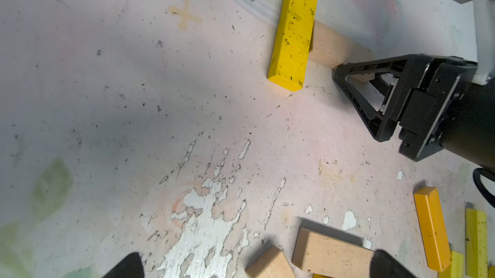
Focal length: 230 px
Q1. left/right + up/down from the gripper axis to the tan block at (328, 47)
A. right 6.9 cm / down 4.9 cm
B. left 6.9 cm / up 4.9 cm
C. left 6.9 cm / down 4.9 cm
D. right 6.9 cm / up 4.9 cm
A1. D

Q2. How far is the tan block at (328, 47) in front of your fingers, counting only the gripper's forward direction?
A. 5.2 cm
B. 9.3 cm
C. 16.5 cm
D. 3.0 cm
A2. C

